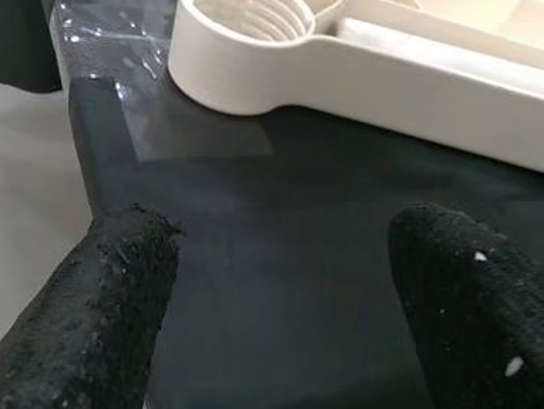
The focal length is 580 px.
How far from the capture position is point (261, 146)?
0.691ft

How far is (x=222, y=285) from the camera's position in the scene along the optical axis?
16.5cm

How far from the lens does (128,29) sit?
0.23 m

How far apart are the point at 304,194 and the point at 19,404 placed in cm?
15.1

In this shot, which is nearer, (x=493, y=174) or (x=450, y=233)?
(x=450, y=233)

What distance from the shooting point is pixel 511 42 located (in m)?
0.27

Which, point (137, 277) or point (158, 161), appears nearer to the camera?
point (137, 277)

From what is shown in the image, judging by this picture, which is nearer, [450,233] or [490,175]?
[450,233]

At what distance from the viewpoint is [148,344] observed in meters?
0.08

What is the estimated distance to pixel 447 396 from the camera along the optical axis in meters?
0.08

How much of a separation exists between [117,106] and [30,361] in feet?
0.50

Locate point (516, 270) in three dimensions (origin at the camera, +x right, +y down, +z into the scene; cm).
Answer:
(3.0, 0.8, 7.4)

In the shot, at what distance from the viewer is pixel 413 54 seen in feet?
0.80

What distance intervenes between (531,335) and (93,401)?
48 millimetres

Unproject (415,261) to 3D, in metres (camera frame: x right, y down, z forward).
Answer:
(0.022, 0.009, 0.093)

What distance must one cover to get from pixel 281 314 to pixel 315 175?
0.06 meters

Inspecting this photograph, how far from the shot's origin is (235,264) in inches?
6.75
